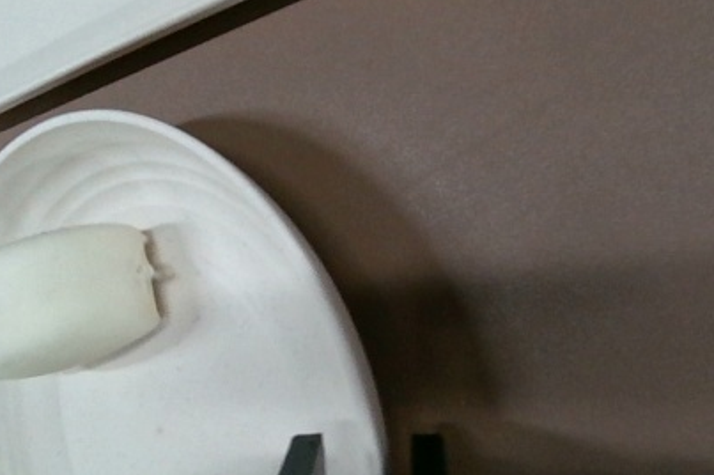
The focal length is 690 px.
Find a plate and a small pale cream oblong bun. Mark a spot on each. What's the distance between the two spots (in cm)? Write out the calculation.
Plate: pixel (167, 435), depth ≈ 19.7 cm
Small pale cream oblong bun: pixel (57, 300), depth ≈ 18.3 cm
Gap across the image ≈ 4.7 cm
Depth gap = 19.7 - 18.3 = 1.4 cm
Total distance = √(gap across the image² + depth gap²) = √(4.7² + 1.4²) = 4.9 cm
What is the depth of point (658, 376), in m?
0.140
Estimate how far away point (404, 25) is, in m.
0.167
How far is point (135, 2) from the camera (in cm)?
21.1
